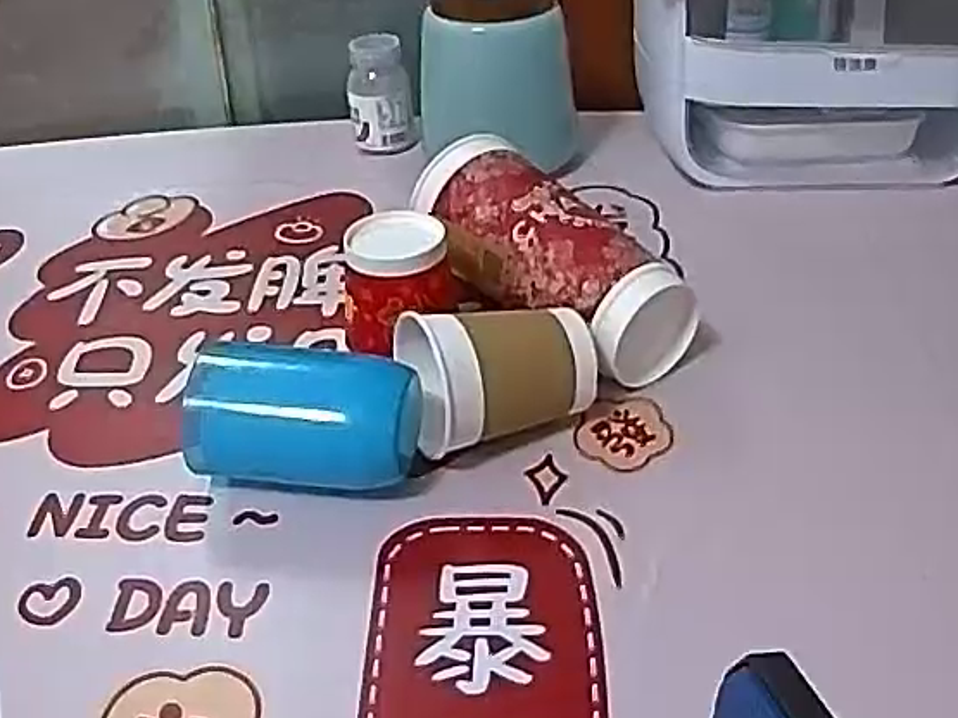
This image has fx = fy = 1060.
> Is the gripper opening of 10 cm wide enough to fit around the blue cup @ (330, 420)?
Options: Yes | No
Yes
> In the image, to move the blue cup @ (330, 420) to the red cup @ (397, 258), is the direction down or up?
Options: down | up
up
